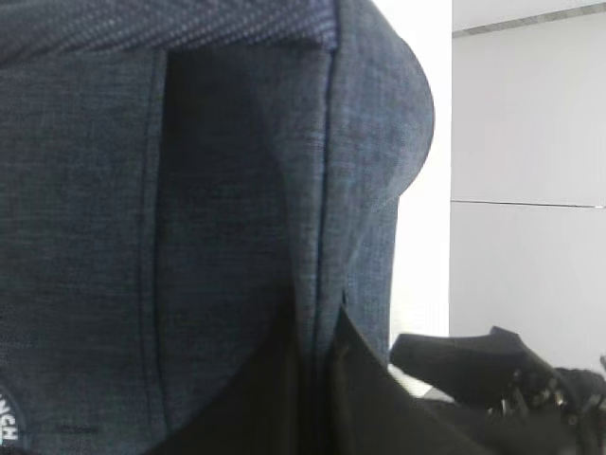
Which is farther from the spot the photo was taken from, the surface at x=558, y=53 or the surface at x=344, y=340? the surface at x=558, y=53
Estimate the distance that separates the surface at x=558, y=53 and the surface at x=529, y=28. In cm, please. ~8.1cm
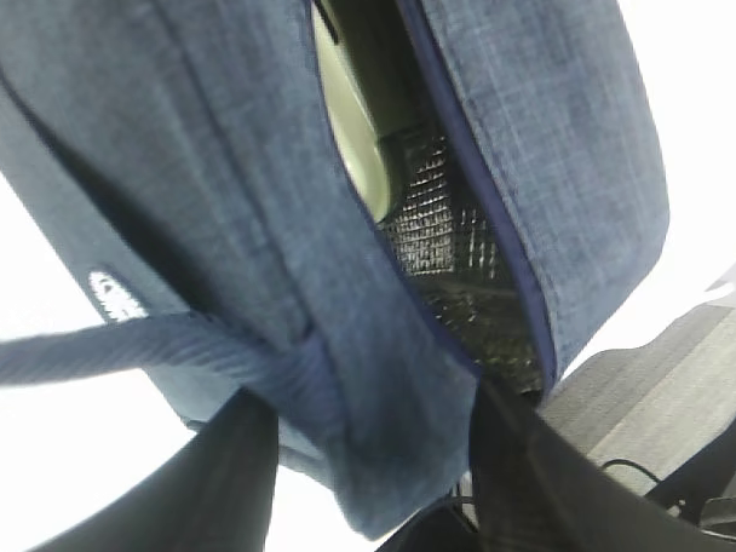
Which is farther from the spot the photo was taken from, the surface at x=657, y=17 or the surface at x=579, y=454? the surface at x=657, y=17
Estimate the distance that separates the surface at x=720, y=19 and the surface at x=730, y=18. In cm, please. ~1.2cm
